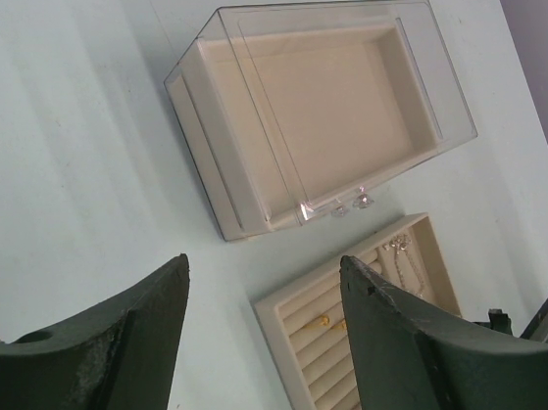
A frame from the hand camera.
Need depth of the surface at (x=540, y=143) from the camera.
Options: 0.699 m | 0.422 m
Answer:
0.699 m
How far from the camera would you say the surface at (x=457, y=129) is?
Options: 0.188 m | 0.367 m
Answer:
0.367 m
How far back from the lens is the surface at (x=423, y=113)?
Options: 0.386 m | 0.698 m
Answer:
0.386 m
Distance from the surface at (x=423, y=113) to the surface at (x=304, y=88)?
Options: 0.084 m | 0.222 m | 0.137 m
Answer:
0.137 m
Tell me how far into the scene the surface at (x=332, y=174) sits, measured from the camera.
Options: 0.323 m | 0.666 m
Answer:
0.323 m
Depth estimate for the surface at (x=341, y=223), please.
Options: 0.689 m | 0.387 m | 1.228 m | 0.217 m
Answer:
0.387 m
